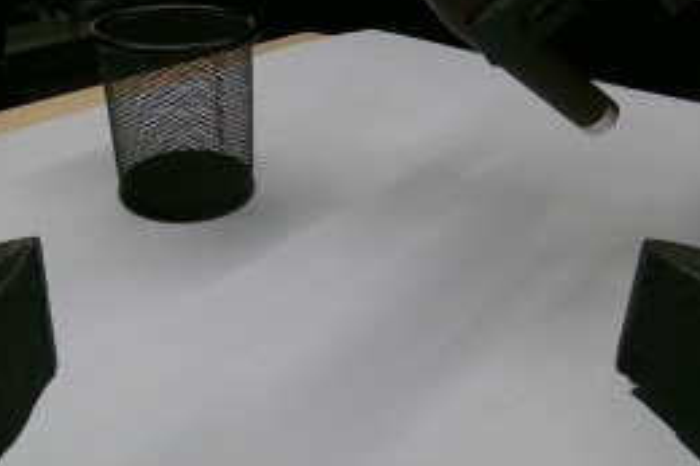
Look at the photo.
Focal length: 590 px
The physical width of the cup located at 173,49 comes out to 7.5 centimetres.
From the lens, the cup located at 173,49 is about 27.4 centimetres away.
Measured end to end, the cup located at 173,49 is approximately 12.8 centimetres.
